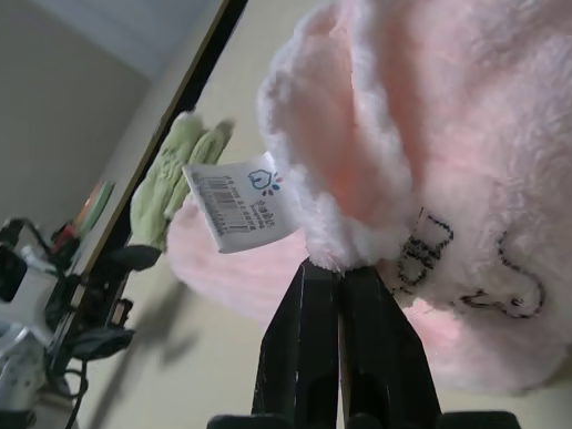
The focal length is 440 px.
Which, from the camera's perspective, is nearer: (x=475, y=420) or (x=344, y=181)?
(x=475, y=420)

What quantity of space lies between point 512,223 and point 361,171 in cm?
4.2

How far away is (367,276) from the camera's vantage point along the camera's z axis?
10.7 centimetres

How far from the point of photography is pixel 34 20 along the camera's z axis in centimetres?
170.5

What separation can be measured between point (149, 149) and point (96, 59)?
0.924 m

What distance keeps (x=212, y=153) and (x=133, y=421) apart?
320 mm

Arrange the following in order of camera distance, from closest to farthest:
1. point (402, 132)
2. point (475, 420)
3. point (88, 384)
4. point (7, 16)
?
1. point (475, 420)
2. point (402, 132)
3. point (88, 384)
4. point (7, 16)

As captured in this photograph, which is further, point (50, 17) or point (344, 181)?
point (50, 17)

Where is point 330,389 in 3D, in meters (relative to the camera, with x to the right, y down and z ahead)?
(0.008, 0.032, 0.078)

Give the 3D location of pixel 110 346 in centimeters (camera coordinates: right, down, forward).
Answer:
(-14.4, 10.9, 35.4)

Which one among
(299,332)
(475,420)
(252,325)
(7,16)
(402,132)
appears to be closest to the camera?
(475,420)

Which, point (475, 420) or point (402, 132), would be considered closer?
point (475, 420)

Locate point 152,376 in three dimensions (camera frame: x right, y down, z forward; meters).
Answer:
(-0.117, 0.142, 0.376)

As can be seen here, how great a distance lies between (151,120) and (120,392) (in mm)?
1089

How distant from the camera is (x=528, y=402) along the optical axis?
0.407 feet

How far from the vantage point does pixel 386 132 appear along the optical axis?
0.123 m

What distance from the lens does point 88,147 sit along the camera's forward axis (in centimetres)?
182.7

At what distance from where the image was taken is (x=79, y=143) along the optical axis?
71.20 inches

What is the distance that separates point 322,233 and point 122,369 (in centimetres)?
41.3

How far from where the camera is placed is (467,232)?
115 millimetres

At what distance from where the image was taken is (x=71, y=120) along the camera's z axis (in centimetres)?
179.1

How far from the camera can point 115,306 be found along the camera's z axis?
369 millimetres

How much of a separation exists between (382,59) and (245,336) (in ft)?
0.677
